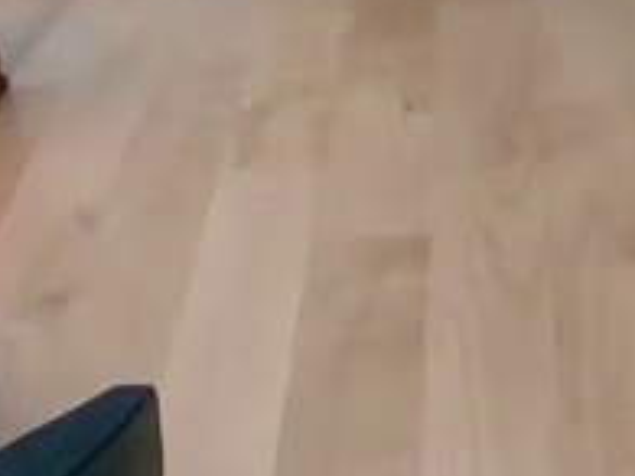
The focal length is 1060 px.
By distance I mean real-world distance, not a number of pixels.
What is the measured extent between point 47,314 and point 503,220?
0.184 metres

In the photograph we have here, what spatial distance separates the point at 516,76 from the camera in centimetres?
50.2

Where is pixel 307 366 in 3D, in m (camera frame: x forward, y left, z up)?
(0.377, 0.003, -0.046)

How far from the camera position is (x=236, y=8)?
59.0 cm

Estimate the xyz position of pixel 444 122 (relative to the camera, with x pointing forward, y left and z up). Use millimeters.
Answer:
(481, -58, 52)

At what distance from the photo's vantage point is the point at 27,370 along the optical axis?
394 mm

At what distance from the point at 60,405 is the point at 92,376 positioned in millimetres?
16

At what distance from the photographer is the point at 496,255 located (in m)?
0.408

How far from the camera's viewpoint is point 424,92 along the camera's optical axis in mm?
502

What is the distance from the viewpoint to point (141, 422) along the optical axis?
98mm

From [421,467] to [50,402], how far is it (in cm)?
13.7

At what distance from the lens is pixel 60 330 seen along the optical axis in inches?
16.07

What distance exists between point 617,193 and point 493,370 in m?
0.108

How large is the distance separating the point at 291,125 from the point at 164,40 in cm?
11.8

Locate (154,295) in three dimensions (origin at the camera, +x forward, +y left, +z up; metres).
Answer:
(0.418, 0.063, -0.023)

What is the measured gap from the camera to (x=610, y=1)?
544 mm

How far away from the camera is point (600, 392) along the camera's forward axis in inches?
13.74
